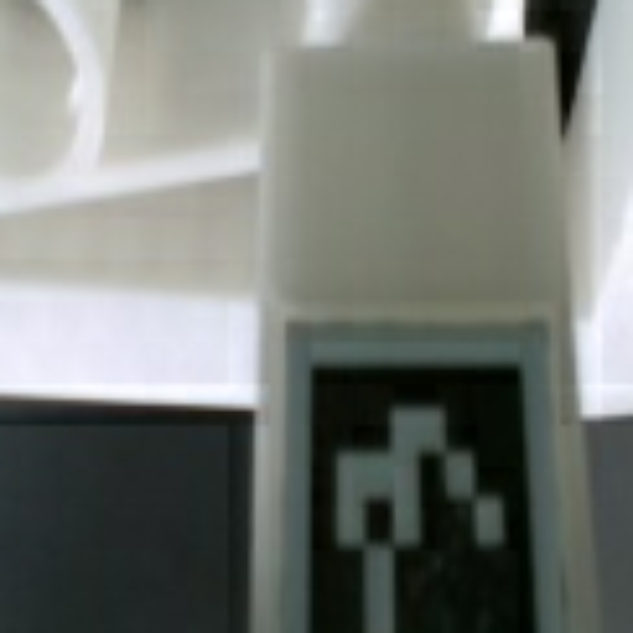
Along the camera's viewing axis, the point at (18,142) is six inches out.
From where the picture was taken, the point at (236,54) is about six inches away.
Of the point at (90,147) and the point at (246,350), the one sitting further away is the point at (246,350).
